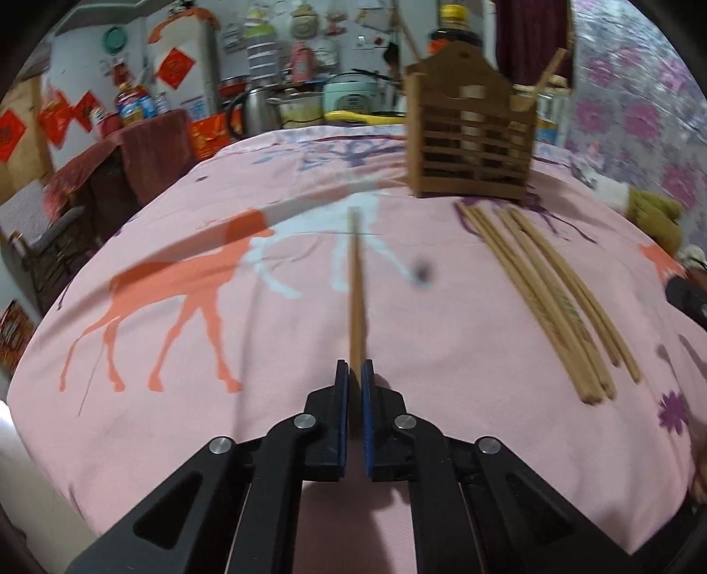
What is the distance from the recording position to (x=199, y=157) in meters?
1.595

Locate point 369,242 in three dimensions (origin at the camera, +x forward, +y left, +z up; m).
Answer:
(0.211, -0.012, 0.046)

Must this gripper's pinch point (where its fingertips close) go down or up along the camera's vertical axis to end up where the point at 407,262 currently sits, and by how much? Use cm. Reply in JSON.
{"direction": "up", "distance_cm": 6.2}

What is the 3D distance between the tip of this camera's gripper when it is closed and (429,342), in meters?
0.043

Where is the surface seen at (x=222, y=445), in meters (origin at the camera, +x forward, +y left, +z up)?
(0.062, 0.037, -0.041)

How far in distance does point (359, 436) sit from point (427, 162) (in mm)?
254

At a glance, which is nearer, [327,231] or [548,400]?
[548,400]

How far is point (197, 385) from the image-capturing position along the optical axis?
0.122 m

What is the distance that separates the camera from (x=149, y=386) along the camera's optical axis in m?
0.118

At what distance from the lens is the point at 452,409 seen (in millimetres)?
112

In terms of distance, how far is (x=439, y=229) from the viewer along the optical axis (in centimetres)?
22.4

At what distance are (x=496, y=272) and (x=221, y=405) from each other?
19.7cm

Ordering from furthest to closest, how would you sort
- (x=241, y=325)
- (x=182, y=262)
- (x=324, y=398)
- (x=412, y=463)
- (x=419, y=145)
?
(x=419, y=145), (x=182, y=262), (x=241, y=325), (x=324, y=398), (x=412, y=463)

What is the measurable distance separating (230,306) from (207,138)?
2067 millimetres

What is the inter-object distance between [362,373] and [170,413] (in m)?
0.102

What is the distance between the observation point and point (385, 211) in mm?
247

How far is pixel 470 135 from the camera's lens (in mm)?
225

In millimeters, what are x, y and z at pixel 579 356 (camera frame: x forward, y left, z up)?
(119, -134, -34)

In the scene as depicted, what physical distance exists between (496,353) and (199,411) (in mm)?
158

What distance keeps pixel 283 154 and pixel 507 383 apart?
49.3 cm

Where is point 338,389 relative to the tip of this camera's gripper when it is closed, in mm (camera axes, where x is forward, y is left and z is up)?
(-33, 6, 2)

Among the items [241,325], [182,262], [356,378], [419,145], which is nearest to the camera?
[356,378]

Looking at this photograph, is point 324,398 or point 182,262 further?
point 182,262

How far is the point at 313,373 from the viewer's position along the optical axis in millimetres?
129

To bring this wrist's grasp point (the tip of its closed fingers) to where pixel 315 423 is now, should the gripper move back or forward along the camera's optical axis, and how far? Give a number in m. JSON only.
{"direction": "back", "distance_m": 0.054}

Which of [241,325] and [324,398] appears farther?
[241,325]

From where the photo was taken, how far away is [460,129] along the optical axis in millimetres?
222
